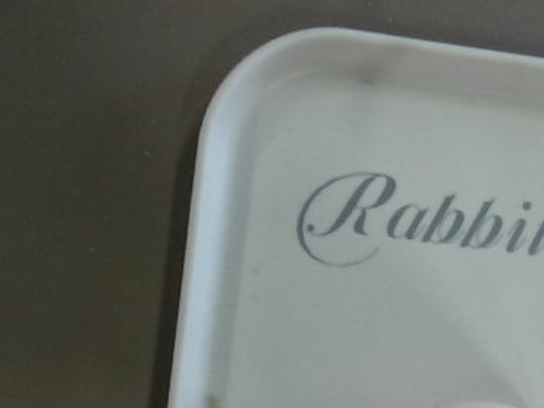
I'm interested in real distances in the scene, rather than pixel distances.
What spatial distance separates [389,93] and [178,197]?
2.62 inches

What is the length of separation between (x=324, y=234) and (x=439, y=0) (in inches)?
2.89

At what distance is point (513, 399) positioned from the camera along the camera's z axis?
0.649ft

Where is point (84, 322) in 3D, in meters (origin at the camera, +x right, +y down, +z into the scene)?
(-0.053, 0.033, 0.194)

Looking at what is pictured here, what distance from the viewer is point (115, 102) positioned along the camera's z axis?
192 mm

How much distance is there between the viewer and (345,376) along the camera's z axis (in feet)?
0.643

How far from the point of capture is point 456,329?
0.645 feet

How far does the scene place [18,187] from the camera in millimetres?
192

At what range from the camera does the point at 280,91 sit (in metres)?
0.192

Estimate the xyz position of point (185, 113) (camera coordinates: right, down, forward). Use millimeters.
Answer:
(-24, -25, 193)

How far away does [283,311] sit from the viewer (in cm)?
19.5

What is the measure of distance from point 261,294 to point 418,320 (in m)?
0.047

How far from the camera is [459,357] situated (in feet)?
0.646

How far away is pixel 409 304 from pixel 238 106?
0.245ft

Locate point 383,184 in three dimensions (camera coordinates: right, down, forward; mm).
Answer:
(32, -6, 195)

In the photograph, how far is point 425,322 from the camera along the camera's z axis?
7.73 inches

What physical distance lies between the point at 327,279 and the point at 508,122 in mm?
69

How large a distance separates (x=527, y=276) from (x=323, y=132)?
73 mm
